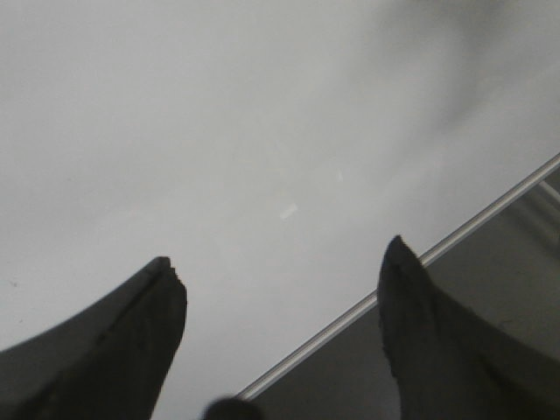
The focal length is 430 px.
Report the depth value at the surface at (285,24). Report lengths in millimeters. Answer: 297 mm
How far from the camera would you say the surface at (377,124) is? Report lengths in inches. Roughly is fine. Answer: 14 in
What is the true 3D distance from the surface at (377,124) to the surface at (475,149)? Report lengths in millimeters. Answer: 130 mm
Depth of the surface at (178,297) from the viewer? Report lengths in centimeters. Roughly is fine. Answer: 11 cm
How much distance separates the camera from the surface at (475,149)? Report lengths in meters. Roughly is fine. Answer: 0.43 m
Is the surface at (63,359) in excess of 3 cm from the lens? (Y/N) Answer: Y
